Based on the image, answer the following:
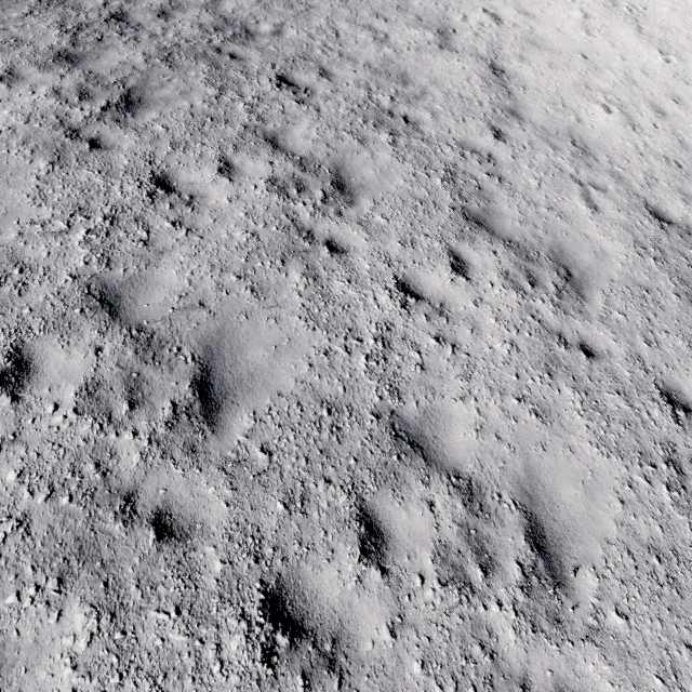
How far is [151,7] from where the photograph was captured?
8.26m

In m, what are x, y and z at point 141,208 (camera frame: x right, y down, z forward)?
(-2.97, -2.00, 5.02)

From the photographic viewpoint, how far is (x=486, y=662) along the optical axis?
10.8 feet

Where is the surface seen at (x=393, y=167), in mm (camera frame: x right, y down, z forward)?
(885, -3368, 6512)

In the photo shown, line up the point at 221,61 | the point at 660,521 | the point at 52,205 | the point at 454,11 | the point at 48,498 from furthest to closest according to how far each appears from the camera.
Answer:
the point at 454,11, the point at 221,61, the point at 52,205, the point at 660,521, the point at 48,498

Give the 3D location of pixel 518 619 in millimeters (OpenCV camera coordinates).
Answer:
(1738, 2751, 3486)

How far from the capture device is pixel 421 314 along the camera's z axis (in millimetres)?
5012

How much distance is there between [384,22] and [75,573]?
13503 mm

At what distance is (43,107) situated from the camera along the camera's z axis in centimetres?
567

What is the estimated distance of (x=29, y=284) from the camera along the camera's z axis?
4.15 meters

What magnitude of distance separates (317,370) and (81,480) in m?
2.59

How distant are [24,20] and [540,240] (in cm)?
1106

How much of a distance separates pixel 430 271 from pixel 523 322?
158 centimetres

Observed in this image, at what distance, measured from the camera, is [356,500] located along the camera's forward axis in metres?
3.72

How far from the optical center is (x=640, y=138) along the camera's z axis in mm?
8102

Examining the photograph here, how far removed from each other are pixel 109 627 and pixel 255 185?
5.73m

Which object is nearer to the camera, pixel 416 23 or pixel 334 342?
pixel 334 342

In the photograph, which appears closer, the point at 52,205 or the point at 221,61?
the point at 52,205

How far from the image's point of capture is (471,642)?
3.33 m

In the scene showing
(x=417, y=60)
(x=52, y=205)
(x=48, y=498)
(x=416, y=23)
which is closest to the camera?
(x=48, y=498)

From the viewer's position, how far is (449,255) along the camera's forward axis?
5609 millimetres

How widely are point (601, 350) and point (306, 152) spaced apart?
590cm

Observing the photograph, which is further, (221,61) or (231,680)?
(221,61)
